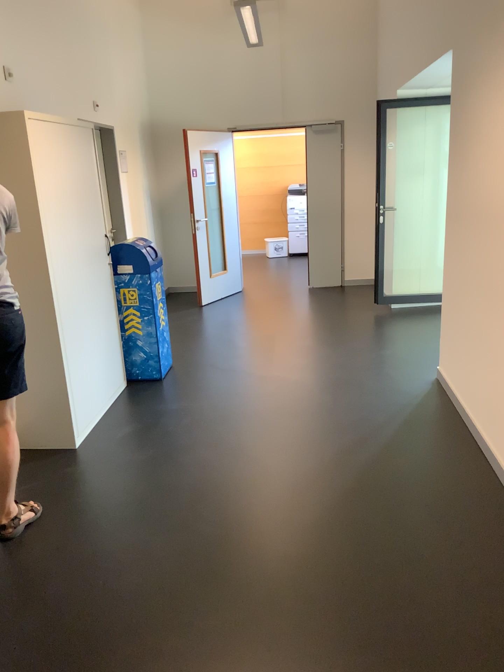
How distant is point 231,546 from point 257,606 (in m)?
0.36

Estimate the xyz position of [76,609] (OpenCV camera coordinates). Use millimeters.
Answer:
(-664, 1031, 2094)

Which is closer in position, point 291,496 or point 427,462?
point 291,496

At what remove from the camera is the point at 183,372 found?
4.48 metres

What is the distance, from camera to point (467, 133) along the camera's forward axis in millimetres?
3094

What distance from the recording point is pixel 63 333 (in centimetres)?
317

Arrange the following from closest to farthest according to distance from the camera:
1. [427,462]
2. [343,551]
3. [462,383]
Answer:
1. [343,551]
2. [427,462]
3. [462,383]

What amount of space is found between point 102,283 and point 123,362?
0.67 metres

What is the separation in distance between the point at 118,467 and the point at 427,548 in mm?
1672

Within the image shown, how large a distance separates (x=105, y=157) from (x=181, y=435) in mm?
1996

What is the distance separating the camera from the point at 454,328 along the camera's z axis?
3.52 m

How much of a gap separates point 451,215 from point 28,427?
2788 mm

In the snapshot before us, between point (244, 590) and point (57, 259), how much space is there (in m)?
2.03

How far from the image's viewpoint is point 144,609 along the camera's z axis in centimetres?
207

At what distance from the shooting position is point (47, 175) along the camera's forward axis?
3.05 m

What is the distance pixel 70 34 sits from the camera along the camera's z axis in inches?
182

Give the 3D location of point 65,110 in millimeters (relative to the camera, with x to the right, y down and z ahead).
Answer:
(-1488, -1777, 4434)

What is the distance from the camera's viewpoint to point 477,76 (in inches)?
115

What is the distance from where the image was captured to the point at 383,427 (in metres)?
3.34

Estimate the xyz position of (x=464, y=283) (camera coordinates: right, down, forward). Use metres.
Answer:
(1.28, -0.31, 3.37)

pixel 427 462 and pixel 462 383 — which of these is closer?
pixel 427 462

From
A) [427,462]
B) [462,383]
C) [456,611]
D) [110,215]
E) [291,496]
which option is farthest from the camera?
[110,215]

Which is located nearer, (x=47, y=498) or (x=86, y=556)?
(x=86, y=556)
